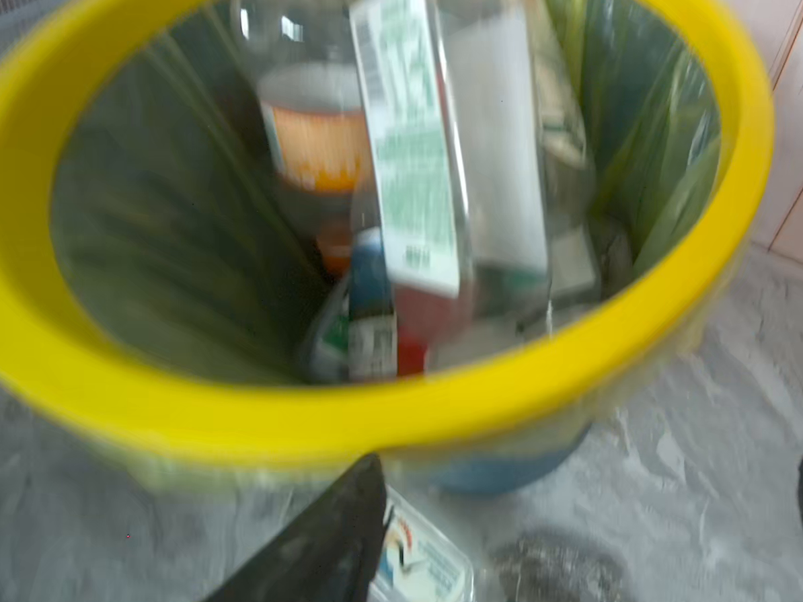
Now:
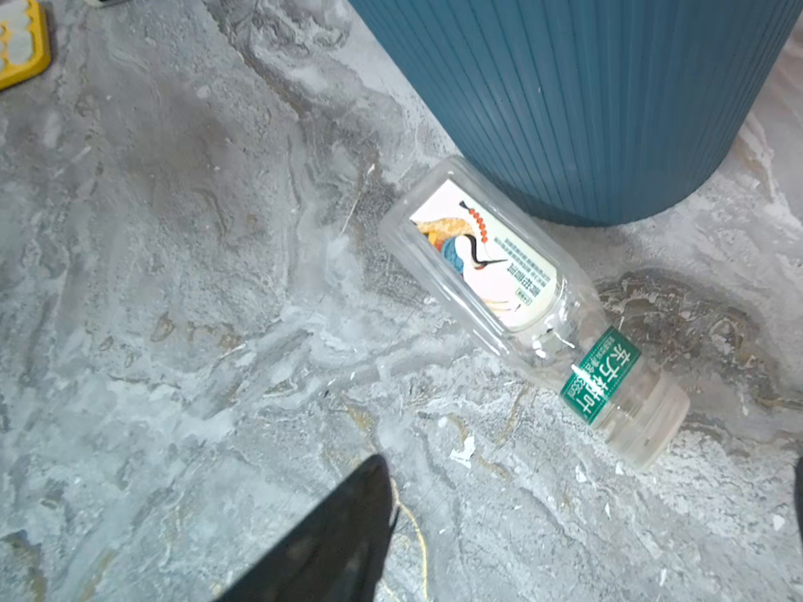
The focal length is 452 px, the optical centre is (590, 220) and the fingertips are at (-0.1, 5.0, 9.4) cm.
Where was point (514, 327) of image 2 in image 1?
out of view
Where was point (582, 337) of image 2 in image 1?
out of view
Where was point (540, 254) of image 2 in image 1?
[453, 552]
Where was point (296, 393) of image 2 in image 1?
out of view
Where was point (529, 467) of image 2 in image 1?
out of view
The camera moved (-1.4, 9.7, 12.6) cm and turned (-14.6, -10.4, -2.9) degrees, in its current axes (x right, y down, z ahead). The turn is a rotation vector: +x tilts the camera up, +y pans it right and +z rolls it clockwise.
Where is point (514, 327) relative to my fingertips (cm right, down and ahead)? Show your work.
In image 1: out of view, so can't triangulate
Depth by eye ≈ 19.5 cm
Right of the camera ≈ -3.3 cm
Down from the camera ≈ 4.3 cm
From the fingertips = (right, down, depth) - fingertips = (-3.3, 4.3, 19.5) - (-0.1, 5.0, 9.4) = (-3.2, -0.7, 10.1) cm
Between the fingers? no
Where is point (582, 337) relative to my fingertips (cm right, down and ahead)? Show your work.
In image 1: out of view, so can't triangulate
Depth by eye ≈ 20.0 cm
Right of the camera ≈ -0.4 cm
Down from the camera ≈ 4.8 cm
From the fingertips = (right, down, depth) - fingertips = (-0.4, 4.8, 20.0) - (-0.1, 5.0, 9.4) = (-0.3, -0.2, 10.6) cm
Between the fingers? no
